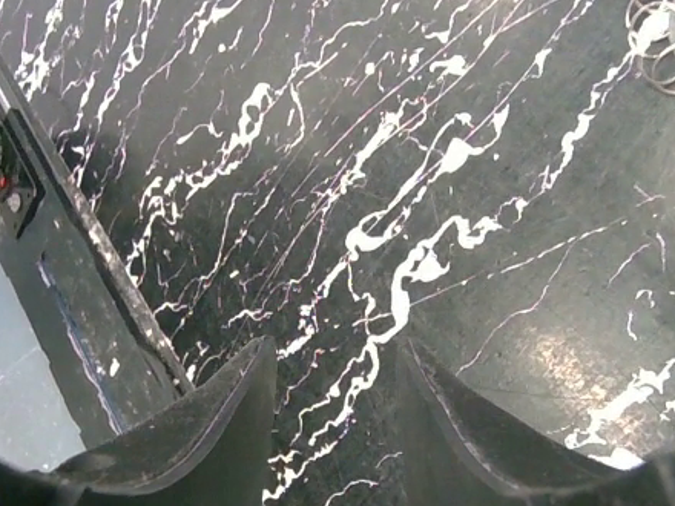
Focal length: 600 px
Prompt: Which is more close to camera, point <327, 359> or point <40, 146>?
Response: point <327, 359>

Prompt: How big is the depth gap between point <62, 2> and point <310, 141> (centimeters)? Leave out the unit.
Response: 19.9

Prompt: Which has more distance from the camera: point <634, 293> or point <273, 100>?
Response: point <273, 100>

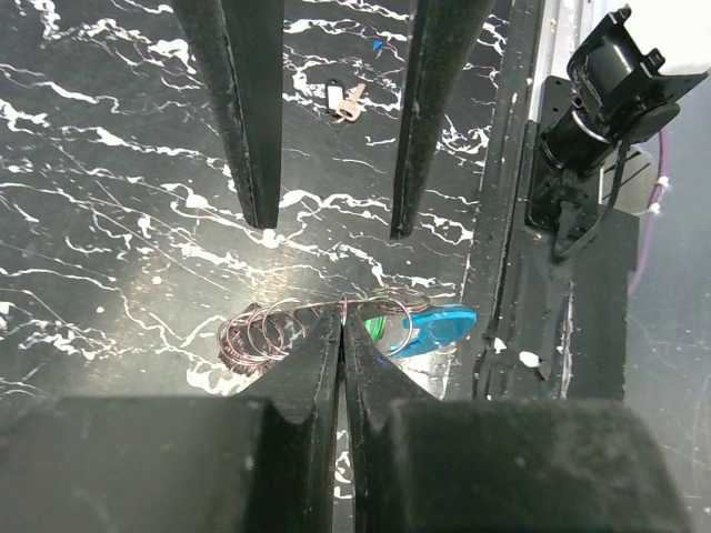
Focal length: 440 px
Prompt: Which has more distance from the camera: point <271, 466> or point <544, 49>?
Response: point <544, 49>

